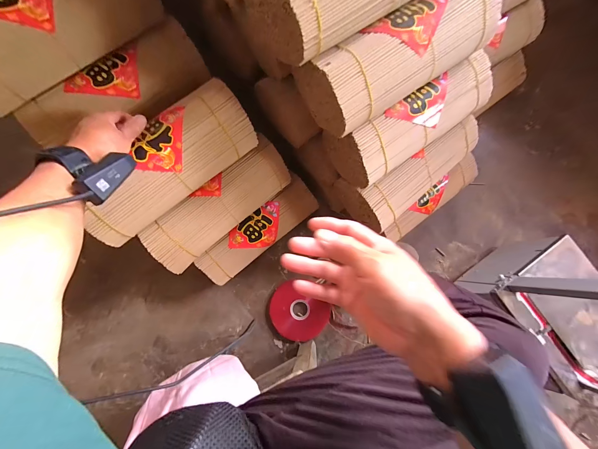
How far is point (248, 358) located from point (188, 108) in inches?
23.29

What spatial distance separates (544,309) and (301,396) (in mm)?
627

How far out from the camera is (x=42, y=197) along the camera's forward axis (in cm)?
26.0

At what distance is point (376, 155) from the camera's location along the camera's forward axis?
0.465 meters

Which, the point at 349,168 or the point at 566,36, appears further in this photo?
the point at 566,36

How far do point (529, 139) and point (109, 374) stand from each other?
1.359 metres

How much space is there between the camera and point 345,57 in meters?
0.369

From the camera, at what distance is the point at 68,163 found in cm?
29.5

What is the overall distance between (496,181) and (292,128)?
2.530ft

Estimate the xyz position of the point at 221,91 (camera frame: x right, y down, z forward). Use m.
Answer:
(-0.130, -0.224, 0.439)

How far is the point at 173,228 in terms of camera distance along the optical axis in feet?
1.654

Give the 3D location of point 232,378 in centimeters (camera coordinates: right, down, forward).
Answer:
(-11.1, 25.8, 43.5)

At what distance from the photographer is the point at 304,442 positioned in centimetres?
25.7

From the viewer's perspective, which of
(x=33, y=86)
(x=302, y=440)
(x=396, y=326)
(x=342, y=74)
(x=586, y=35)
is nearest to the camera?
(x=396, y=326)

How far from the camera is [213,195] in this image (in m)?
0.512

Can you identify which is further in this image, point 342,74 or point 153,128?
point 153,128

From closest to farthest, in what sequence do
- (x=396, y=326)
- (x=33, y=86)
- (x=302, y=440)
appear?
(x=396, y=326), (x=302, y=440), (x=33, y=86)

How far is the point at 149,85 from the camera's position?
1.583 ft

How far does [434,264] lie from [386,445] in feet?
1.930

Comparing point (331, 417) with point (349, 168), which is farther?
point (349, 168)

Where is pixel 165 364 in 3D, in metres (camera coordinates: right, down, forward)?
(-0.333, 0.350, 0.649)

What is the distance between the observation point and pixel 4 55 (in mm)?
379

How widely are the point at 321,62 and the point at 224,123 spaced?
0.598 feet
